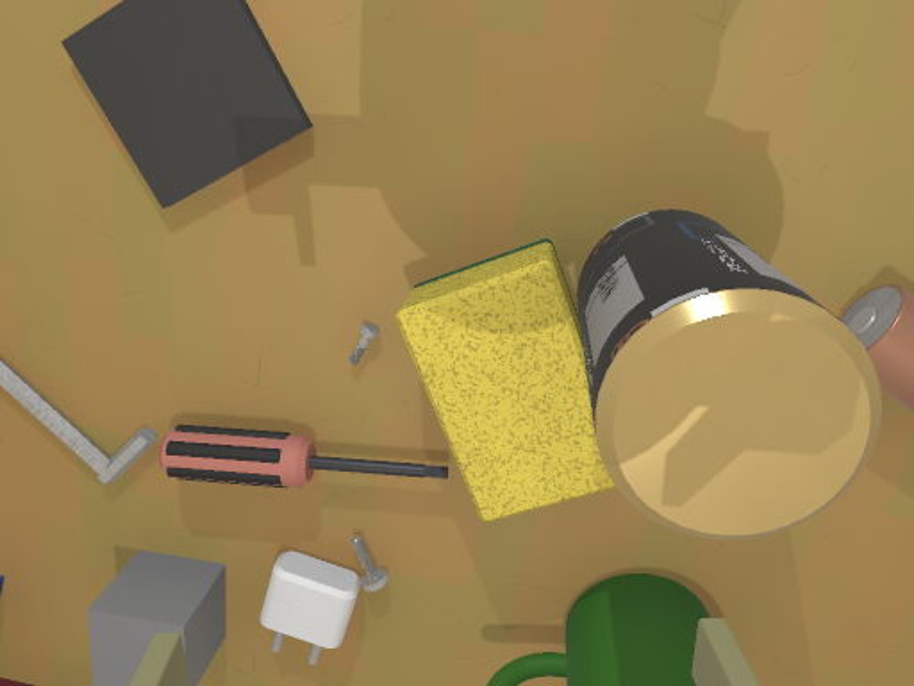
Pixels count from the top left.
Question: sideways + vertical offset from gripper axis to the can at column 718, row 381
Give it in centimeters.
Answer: The offset is 6.4 centimeters right and 3.6 centimeters up.

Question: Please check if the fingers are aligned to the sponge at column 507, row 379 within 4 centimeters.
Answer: Yes.

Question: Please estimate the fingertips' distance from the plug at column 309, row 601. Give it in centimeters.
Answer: My estimate: 21.2 centimeters.

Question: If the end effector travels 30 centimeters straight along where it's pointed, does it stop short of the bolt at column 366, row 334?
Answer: No.

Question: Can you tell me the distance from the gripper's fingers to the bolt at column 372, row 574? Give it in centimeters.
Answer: 20.8 centimeters in a straight line.

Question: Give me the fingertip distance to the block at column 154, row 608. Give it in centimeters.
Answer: Approximately 23.2 centimeters.

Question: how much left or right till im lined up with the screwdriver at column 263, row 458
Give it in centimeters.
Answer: It comes to 7.3 centimeters left.

